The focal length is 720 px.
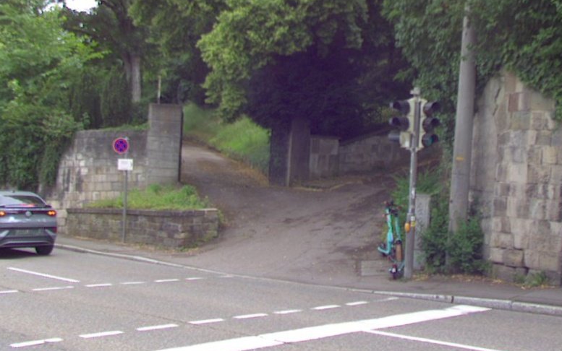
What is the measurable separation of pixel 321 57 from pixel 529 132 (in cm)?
1530

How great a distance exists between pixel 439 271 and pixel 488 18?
4514mm

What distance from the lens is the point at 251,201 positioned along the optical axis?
22.5 meters

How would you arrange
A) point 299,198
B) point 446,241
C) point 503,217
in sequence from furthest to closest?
1. point 299,198
2. point 446,241
3. point 503,217

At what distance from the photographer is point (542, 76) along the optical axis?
38.0 ft

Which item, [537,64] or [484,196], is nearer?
[537,64]

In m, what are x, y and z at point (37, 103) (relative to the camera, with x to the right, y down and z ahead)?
(-8.96, -2.58, 26.82)

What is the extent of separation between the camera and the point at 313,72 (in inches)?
939

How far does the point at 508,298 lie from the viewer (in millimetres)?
10316

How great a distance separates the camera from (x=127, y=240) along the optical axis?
20743 millimetres

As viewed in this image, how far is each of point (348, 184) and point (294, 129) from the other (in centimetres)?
274

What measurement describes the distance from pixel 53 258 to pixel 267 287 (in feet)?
24.6

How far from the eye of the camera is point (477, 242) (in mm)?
12813

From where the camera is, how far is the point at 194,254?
17461 mm

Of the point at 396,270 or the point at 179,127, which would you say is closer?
the point at 396,270

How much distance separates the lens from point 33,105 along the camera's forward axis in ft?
88.6

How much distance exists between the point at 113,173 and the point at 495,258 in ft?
47.3

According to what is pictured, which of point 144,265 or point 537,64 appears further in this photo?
point 144,265

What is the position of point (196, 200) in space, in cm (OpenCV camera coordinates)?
(-239, 68, 2039)

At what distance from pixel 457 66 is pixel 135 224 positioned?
10642mm

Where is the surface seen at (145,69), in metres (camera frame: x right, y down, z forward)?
(-10.68, -8.12, 57.21)

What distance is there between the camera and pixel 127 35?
4722 centimetres

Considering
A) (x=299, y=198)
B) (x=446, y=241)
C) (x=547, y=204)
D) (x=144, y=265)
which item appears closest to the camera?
(x=547, y=204)
